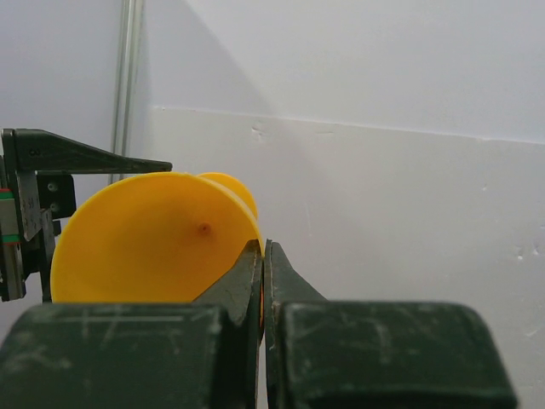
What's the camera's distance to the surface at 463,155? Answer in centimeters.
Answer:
38.7
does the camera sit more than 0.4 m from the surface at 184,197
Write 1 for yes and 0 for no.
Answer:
0
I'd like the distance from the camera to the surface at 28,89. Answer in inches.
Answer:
23.5
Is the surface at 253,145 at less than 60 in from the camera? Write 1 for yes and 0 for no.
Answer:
1
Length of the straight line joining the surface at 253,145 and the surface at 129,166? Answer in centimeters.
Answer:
37.9
